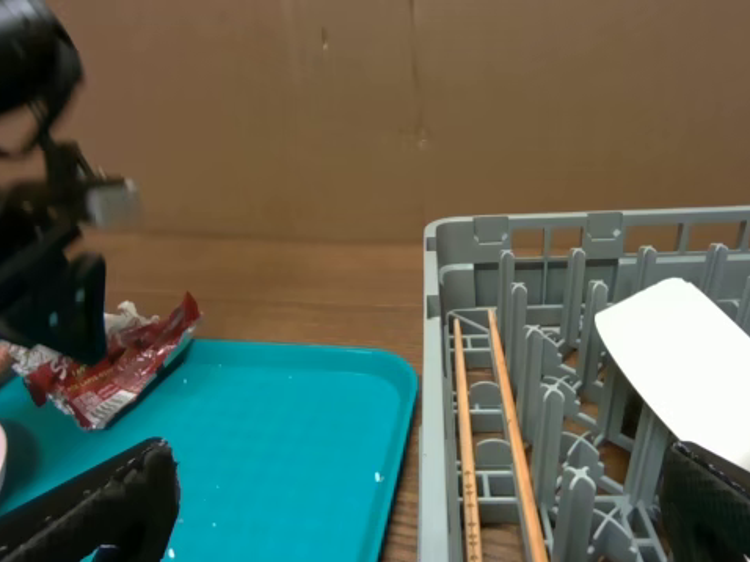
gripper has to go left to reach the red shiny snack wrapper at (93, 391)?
yep
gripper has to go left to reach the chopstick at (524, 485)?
nope
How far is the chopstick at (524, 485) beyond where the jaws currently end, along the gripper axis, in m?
around 0.122 metres
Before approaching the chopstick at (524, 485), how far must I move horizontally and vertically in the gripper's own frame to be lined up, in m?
right by 0.054 metres and down by 0.132 metres
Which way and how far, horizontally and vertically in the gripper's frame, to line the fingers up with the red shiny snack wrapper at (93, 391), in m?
left by 0.238 metres and down by 0.155 metres
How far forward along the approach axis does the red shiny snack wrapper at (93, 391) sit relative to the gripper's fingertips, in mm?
around 228 millimetres
